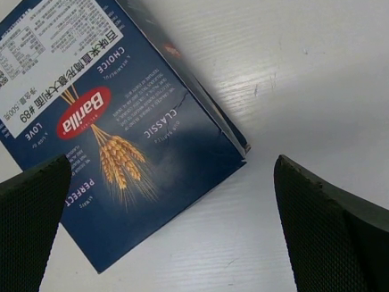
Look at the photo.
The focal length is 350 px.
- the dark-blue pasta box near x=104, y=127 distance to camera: 24 cm
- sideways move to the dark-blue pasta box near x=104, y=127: 5 cm to the left
